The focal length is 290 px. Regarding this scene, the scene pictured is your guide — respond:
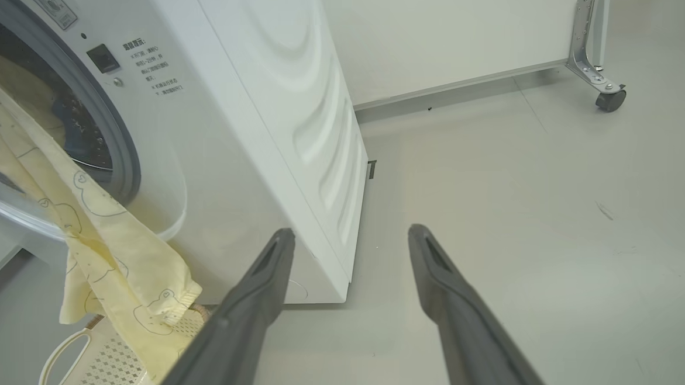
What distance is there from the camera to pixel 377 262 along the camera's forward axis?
1.999 ft

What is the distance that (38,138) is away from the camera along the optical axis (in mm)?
348

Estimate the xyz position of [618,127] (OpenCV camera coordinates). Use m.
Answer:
(0.689, -0.166, 0.694)

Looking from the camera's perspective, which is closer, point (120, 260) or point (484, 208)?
point (120, 260)

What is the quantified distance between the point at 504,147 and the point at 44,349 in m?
1.323

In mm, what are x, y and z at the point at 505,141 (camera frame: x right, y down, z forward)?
(445, -139, 787)

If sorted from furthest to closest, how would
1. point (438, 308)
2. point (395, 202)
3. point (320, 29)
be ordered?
point (395, 202) → point (320, 29) → point (438, 308)

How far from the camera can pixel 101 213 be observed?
14.78 inches

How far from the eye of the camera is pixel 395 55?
898mm

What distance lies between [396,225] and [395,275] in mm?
141

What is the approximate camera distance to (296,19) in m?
0.494

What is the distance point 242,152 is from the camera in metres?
0.316

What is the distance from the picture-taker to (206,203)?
37.7cm

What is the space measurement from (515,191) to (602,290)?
0.876 ft

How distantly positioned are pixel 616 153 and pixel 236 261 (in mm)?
844

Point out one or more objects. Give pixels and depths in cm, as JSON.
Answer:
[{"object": "cloth", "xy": [112, 251], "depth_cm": 39.4}, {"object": "floor", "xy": [504, 222], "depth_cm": 58.9}, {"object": "basket", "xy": [95, 367], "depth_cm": 50.7}]

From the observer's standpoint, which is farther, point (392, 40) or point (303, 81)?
point (392, 40)

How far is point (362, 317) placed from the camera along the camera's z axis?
1.711 ft
